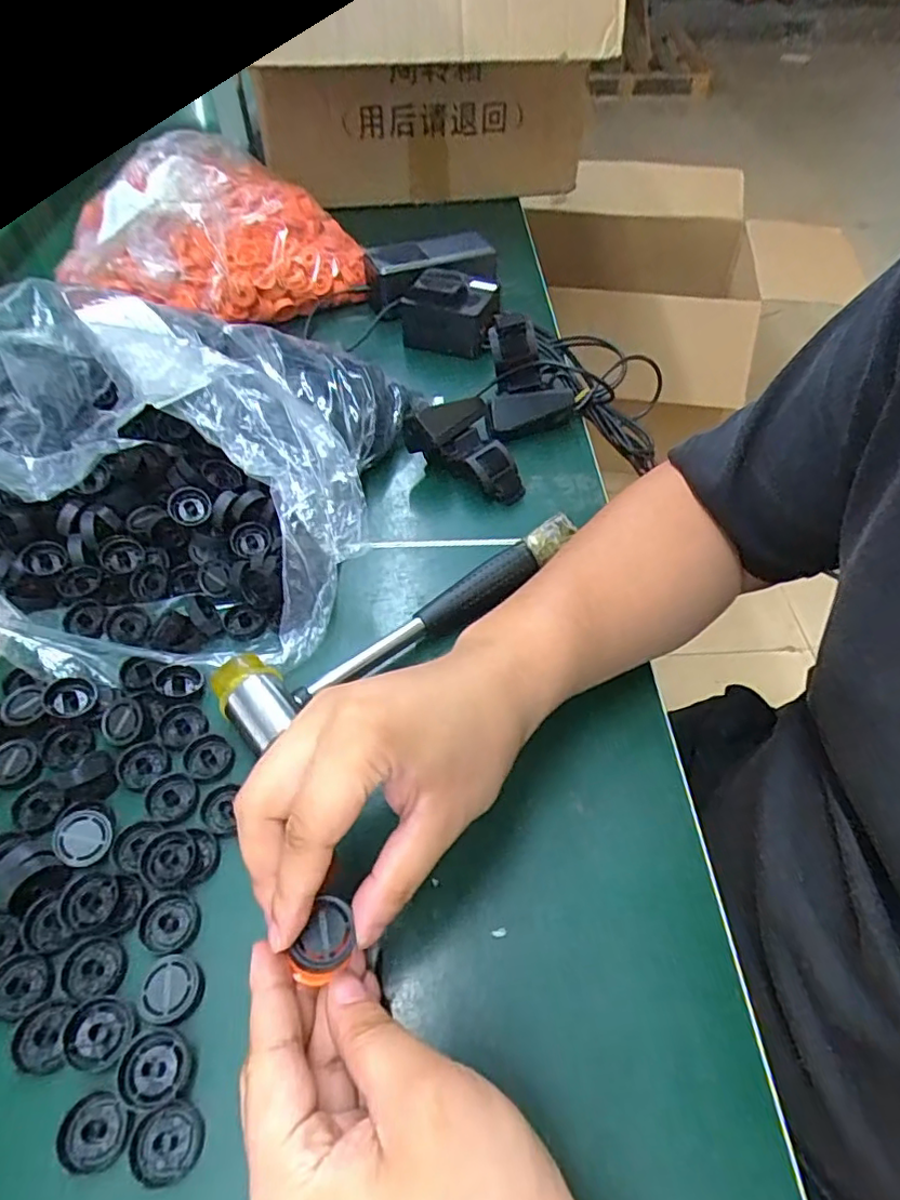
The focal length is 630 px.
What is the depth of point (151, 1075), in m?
0.246
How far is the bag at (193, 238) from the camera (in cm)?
65.3
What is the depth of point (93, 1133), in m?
0.238
